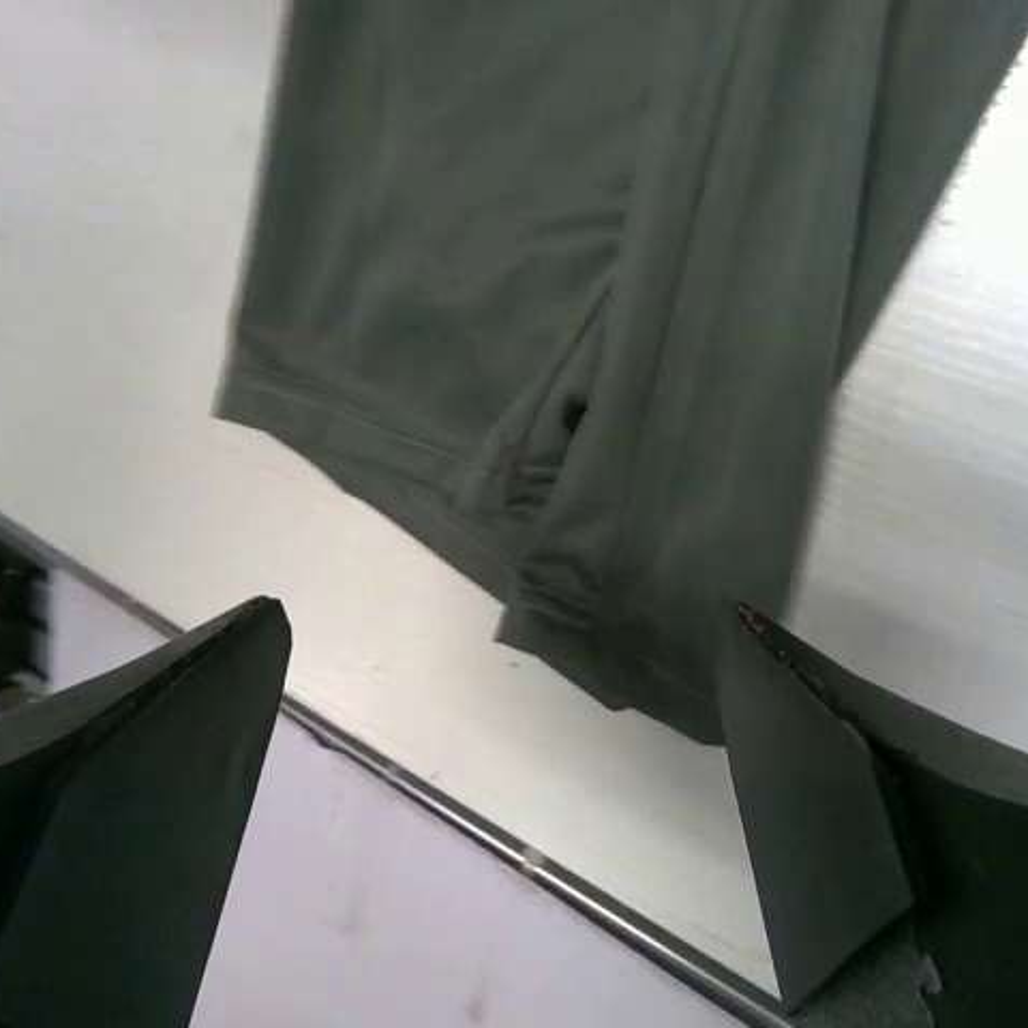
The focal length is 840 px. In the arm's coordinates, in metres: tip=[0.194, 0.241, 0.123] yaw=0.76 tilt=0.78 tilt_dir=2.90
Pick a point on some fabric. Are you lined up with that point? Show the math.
Fabric: pixel (579, 251)
Where the gripper would land, going straight down: (690, 502)
Offset right in the picture ≈ -0.036 m
Offset up in the picture ≈ 0.070 m
Picture right, in the arm's axes = (cos(yaw), sin(yaw)) = (cos(0.76), sin(0.76)) = (0.725, 0.689)
Picture up, in the arm's axes = (-sin(yaw), cos(yaw)) = (-0.689, 0.725)
Move = offset right · picture right + offset up · picture up = -0.036 · (0.725, 0.689) + 0.070 · (-0.689, 0.725) = (-0.074, 0.026) m
New position = tip + move = (0.194, 0.241) + (-0.074, 0.026) = (0.120, 0.267) m
Length of the move = √((-0.074)² + 0.026²) = 0.078 m
Lined up (within 0.02 m)? 0.078 ≥ 0.02, so no
